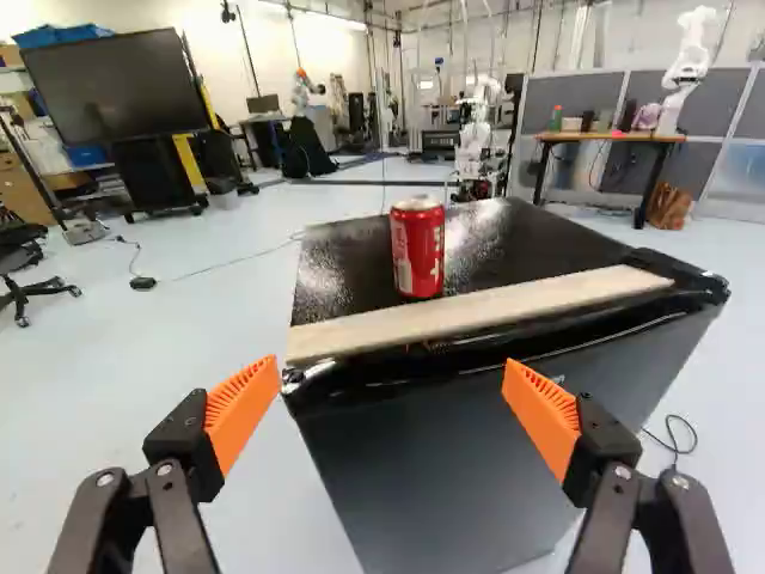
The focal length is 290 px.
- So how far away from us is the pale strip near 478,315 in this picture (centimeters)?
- ~29.9 centimeters
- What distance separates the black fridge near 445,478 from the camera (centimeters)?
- ~37.6 centimeters
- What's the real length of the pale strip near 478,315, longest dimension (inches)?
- ~16.9 inches
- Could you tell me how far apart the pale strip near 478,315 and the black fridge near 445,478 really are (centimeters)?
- ~23.3 centimeters
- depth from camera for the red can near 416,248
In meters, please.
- ~0.310 meters
